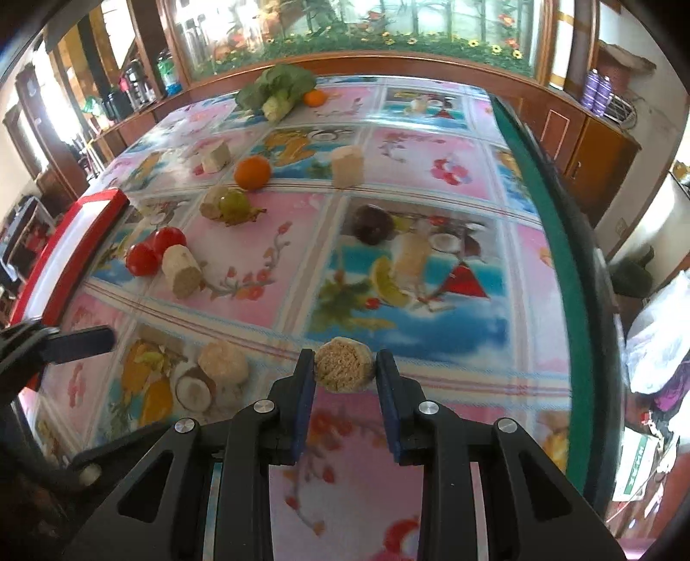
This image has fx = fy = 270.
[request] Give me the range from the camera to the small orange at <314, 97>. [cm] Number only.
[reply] 32.9
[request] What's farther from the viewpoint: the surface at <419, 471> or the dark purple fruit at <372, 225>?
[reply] dark purple fruit at <372, 225>
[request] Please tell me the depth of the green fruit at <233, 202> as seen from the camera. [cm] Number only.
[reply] 19.7
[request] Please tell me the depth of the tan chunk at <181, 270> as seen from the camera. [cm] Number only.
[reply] 15.7
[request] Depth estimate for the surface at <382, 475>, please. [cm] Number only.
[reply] 10.6
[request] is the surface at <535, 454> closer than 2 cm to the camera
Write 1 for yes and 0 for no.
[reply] 0
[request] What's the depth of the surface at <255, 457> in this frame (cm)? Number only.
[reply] 5.6
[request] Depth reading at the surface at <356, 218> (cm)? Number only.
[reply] 17.7
